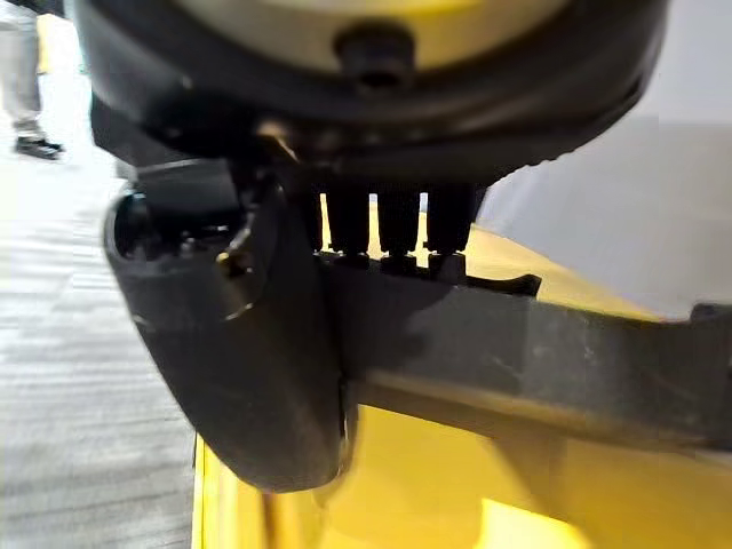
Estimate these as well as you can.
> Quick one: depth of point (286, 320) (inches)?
2.6 in
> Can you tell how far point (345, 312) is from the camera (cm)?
8.3 cm
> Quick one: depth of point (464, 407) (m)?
0.087 m
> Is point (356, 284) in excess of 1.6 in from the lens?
yes
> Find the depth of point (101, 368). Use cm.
85.9 cm
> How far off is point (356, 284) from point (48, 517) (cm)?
80.4 cm
